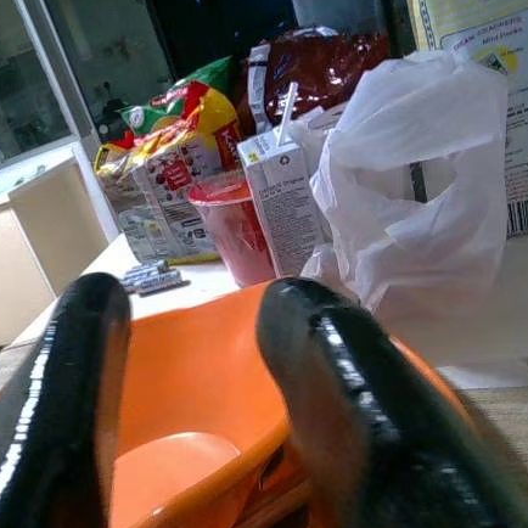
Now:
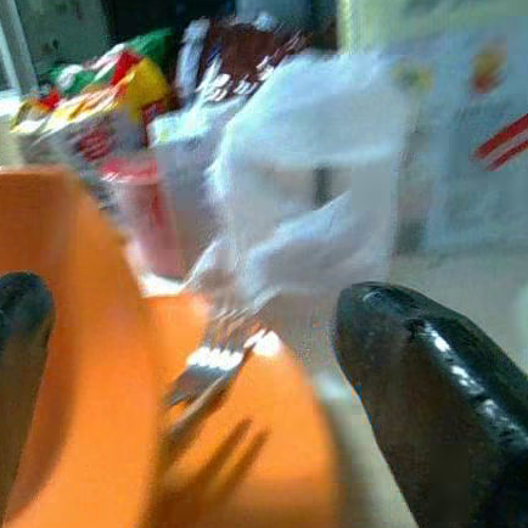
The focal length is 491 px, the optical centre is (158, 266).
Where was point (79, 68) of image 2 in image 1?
[147, 106]
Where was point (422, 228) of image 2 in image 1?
[527, 210]
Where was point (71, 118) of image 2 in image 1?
[150, 153]
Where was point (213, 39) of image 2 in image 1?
[276, 59]
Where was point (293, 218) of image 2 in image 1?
[398, 216]
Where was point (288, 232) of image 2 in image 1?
[395, 231]
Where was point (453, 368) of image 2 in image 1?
on the gripper
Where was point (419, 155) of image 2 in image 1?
[516, 135]
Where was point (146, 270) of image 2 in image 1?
[241, 288]
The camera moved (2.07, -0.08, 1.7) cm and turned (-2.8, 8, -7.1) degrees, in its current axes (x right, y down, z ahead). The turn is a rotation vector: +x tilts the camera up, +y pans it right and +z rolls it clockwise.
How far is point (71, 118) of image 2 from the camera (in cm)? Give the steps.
In image 1: (150, 153)
Lens distortion: small
Corrected for the turn = (150, 153) rotated by (2.8, -8, 7.1) degrees = (96, 122)
Parallax in x = 96 - 71 = 25 px
Pixels from centre = 96 - 158 = -62 px
Depth = (focal length × move right - pixels from centre × move ahead) / parallax = (491 × 2.07 - (-62) × 1.7) / 25 = (1016.37 - (-105.4)) / 25 = 1121.77 / 25 = 44.9 cm
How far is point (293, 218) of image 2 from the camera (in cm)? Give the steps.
In image 1: (398, 216)
Lens distortion: small
Corrected for the turn = (398, 216) rotated by (2.8, -8, 7.1) degrees = (324, 220)
Parallax in x = 324 - 293 = 31 px
Pixels from centre = 324 - 158 = 166 px
Depth = (focal length × move right - pixels from centre × move ahead) / parallax = (491 × 2.07 - 166 × 1.7) / 31 = (1016.37 - 282.2) / 31 = 734.17 / 31 = 23.7 cm
